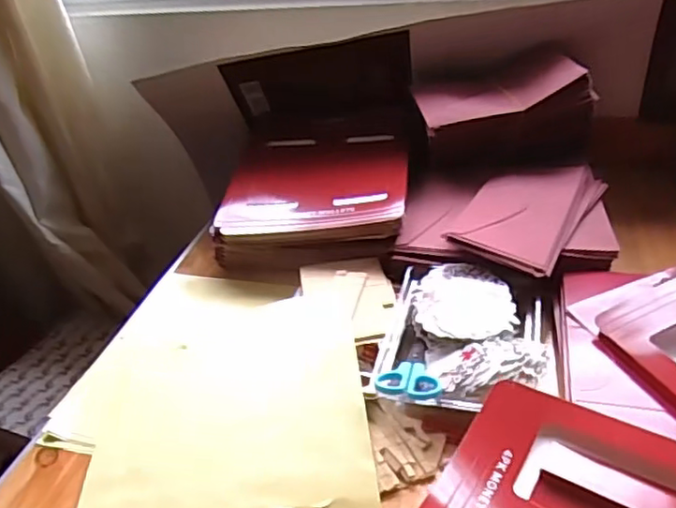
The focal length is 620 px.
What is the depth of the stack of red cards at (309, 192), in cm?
71.5
